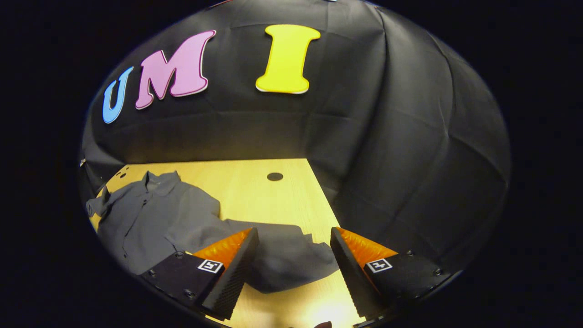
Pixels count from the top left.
Query: distance from camera to point 326,228 (mm)? Reply in plain English.
Result: 282 mm.
Query: Which one is deeper in the image, point 225,158 or point 366,95? Reply in plain English.
Result: Point 225,158.
Query: Please estimate how far point 345,92 lies from point 366,95. (Unit: mm) Reply in plain English.
Result: Straight line: 85 mm.
